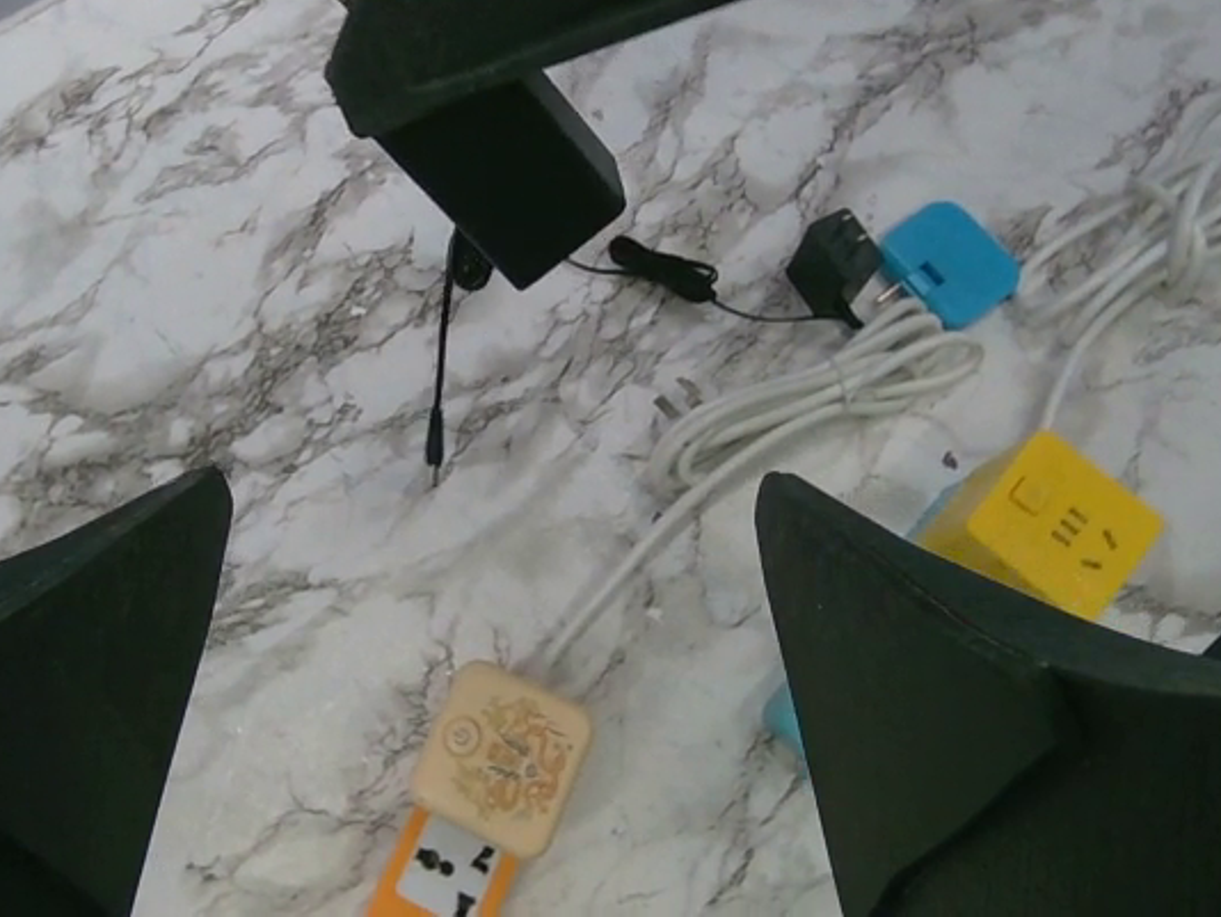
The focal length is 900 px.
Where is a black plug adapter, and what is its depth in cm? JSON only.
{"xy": [835, 259], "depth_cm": 44.8}
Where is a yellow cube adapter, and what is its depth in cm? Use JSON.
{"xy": [1039, 522], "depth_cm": 35.5}
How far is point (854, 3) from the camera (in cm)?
56.3
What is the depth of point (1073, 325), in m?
0.479
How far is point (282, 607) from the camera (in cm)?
43.6
